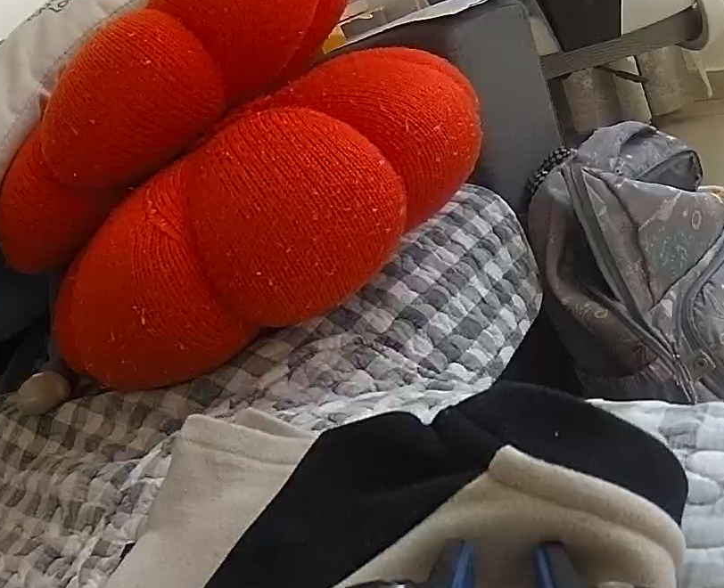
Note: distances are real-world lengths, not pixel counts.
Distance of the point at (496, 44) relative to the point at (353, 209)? 0.336m.
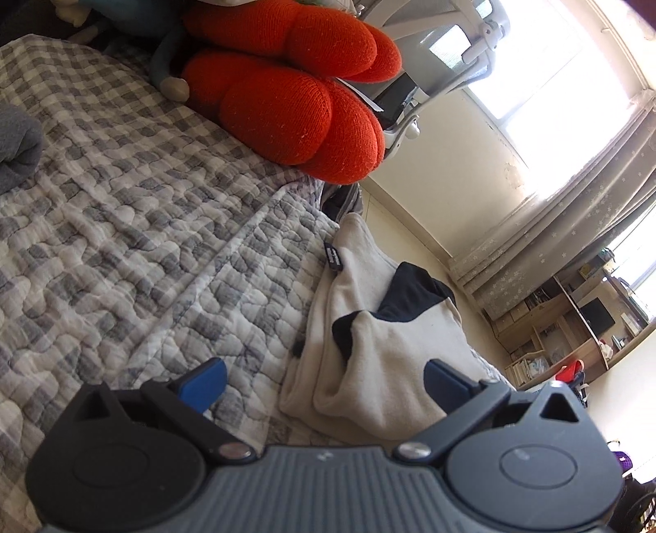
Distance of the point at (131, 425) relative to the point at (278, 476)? 0.040m.
